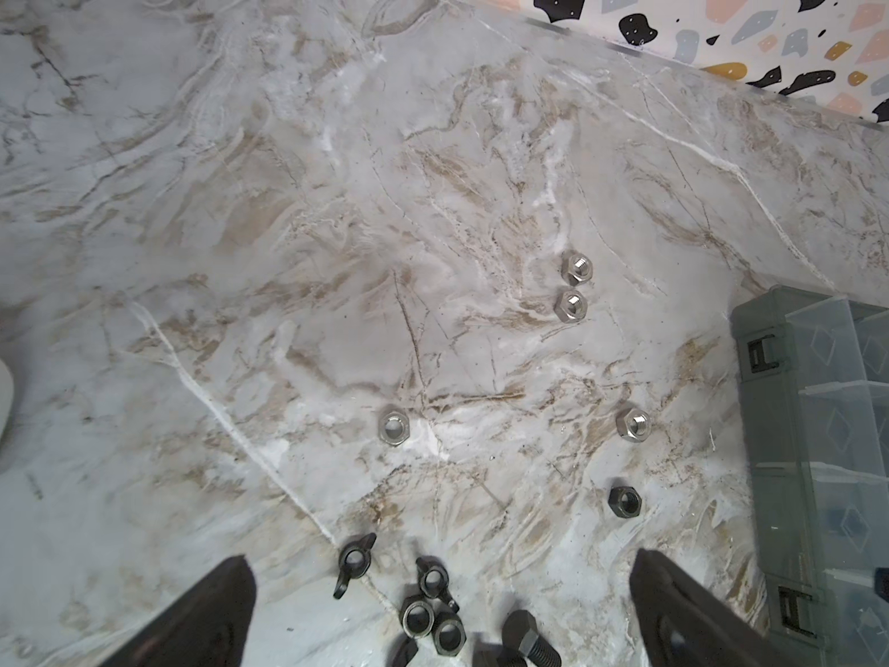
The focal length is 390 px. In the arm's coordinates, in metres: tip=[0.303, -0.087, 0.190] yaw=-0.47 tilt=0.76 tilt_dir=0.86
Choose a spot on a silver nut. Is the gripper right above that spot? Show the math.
Silver nut: pixel (572, 305)
Where the gripper would land: (382, 515)
Offset right in the picture: about 0.159 m
Offset up in the picture: about 0.156 m
Picture right, in the arm's axes = (cos(yaw), sin(yaw)) = (cos(-0.47), sin(-0.47)) = (0.892, -0.453)
Picture up, in the arm's axes = (-sin(yaw), cos(yaw)) = (0.453, 0.892)
Move = offset right * picture right + offset up * picture up = 0.159 * (0.892, -0.453) + 0.156 * (0.453, 0.892) = (0.212, 0.067) m
Goal = tip + move = (0.303, -0.087) + (0.212, 0.067) = (0.515, -0.020) m
Length of the move = sqrt(0.212^2 + 0.067^2) = 0.222 m
Lined up (within 0.02 m)? 0.222 >= 0.02, so no
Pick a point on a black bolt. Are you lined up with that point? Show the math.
Black bolt: pixel (522, 638)
Where the gripper would land: (382, 515)
Offset right in the picture: about 0.091 m
Offset up in the picture: about -0.071 m
Picture right, in the arm's axes = (cos(yaw), sin(yaw)) = (cos(-0.47), sin(-0.47)) = (0.892, -0.453)
Picture up, in the arm's axes = (-sin(yaw), cos(yaw)) = (0.453, 0.892)
Move = offset right * picture right + offset up * picture up = 0.091 * (0.892, -0.453) + (-0.071) * (0.453, 0.892) = (0.049, -0.105) m
Goal = tip + move = (0.303, -0.087) + (0.049, -0.105) = (0.352, -0.192) m
Length of the move = sqrt(0.049^2 + (-0.105)^2) = 0.116 m
Lined up (within 0.02 m)? 0.116 >= 0.02, so no
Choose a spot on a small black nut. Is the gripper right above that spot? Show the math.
Small black nut: pixel (625, 500)
Where the gripper would land: (382, 515)
Offset right in the picture: about 0.193 m
Offset up in the picture: about 0.005 m
Picture right, in the arm's axes = (cos(yaw), sin(yaw)) = (cos(-0.47), sin(-0.47)) = (0.892, -0.453)
Picture up, in the arm's axes = (-sin(yaw), cos(yaw)) = (0.453, 0.892)
Move = offset right * picture right + offset up * picture up = 0.193 * (0.892, -0.453) + 0.005 * (0.453, 0.892) = (0.174, -0.083) m
Goal = tip + move = (0.303, -0.087) + (0.174, -0.083) = (0.477, -0.170) m
Length of the move = sqrt(0.174^2 + (-0.083)^2) = 0.193 m
Lined up (within 0.02 m)? 0.193 >= 0.02, so no
